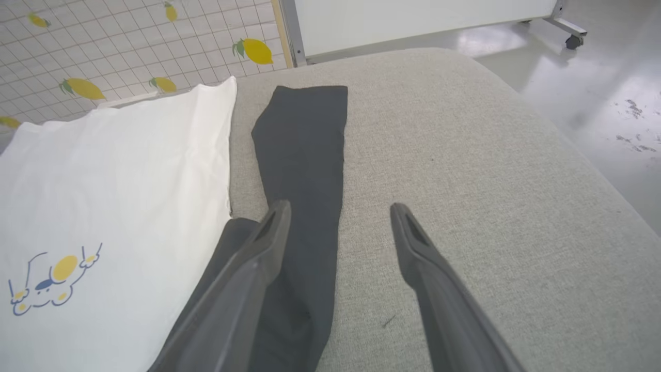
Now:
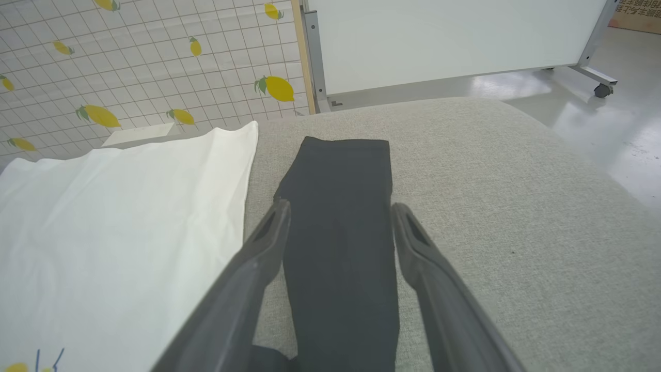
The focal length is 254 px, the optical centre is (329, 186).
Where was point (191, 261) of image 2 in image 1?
[190, 181]
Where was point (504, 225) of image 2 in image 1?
[431, 143]
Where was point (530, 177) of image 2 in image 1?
[460, 108]
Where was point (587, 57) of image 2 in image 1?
[560, 8]
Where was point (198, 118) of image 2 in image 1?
[180, 85]
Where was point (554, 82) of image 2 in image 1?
[531, 36]
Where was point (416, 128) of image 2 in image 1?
[373, 75]
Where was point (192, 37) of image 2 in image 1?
[166, 2]
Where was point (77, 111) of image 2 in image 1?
[61, 85]
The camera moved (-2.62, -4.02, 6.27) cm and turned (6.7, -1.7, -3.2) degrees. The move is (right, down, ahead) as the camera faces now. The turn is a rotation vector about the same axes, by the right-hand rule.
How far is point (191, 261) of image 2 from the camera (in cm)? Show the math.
Same point in image 1: (190, 181)
Lens distortion: small
Corrected for the turn = (190, 181) rotated by (-6.7, 1.7, 3.2) degrees = (199, 203)
Disparity in y = 203 - 261 = -58 px
Pixels from centre = 203 - 186 = 17 px
Depth = (focal length * move down - pixels from centre * move ahead) / disparity = (254 * (-4.02) - 17 * 6.27) / (-58) = (-1021.08 - 106.59) / (-58) = -1127.67 / (-58) = 19.4 cm
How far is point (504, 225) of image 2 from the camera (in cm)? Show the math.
Same point in image 1: (431, 143)
Lens distortion: small
Corrected for the turn = (431, 143) rotated by (-6.7, 1.7, 3.2) degrees = (440, 179)
Disparity in x = 440 - 504 = -64 px
Pixels from centre = 440 - 329 = 111 px
Depth = (focal length * move right - pixels from centre * move ahead) / disparity = (254 * (-2.62) - 111 * 6.27) / (-64) = (-665.48 - 695.97) / (-64) = -1361.45 / (-64) = 21.3 cm
